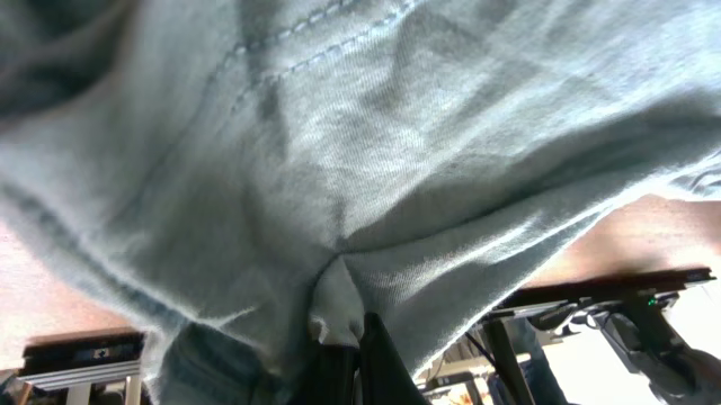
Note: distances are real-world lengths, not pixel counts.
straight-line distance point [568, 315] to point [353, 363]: 50.4 centimeters.
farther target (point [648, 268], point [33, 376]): Point [648, 268].
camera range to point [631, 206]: 26.9 centimeters.
